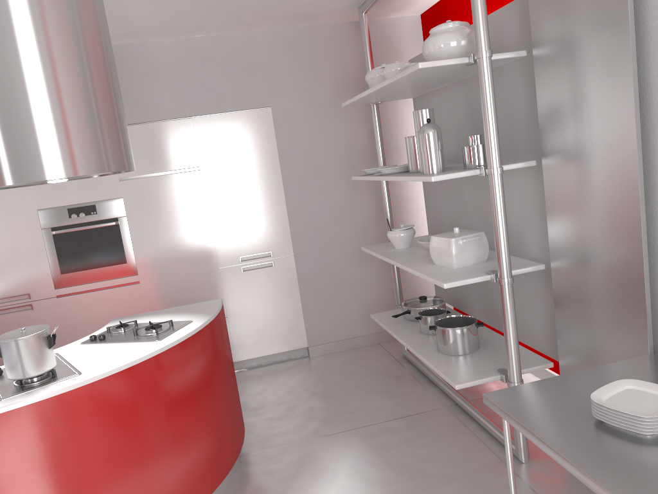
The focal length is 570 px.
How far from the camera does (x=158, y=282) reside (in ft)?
14.3

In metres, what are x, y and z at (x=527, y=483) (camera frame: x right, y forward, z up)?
(0.91, 2.61, -1.08)

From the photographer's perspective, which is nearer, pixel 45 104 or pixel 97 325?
pixel 45 104

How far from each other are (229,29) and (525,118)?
2343mm

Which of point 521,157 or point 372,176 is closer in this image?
point 521,157

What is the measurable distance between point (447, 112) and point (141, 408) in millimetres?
2545

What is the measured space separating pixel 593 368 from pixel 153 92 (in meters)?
3.47

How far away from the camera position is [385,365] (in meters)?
4.28

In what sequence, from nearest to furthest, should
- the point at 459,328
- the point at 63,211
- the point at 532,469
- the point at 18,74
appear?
the point at 18,74
the point at 532,469
the point at 459,328
the point at 63,211

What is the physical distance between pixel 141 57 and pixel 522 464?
3627mm

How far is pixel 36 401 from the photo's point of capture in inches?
82.1

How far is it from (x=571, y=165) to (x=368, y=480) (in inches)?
69.2

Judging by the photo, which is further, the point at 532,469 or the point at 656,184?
the point at 532,469

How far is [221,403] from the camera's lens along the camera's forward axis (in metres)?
2.89

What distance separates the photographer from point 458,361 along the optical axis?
10.1 ft

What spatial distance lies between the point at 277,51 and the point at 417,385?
2671 mm

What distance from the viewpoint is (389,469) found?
2885 mm

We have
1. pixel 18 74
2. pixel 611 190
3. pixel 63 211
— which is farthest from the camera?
pixel 63 211

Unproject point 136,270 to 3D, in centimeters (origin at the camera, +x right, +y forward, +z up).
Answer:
(-146, 433, -18)

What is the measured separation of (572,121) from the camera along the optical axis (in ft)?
7.79

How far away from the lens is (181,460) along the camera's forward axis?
8.36 ft

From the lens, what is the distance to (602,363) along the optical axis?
2.45 m

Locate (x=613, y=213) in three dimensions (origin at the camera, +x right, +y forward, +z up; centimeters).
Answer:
(111, 222, 13)
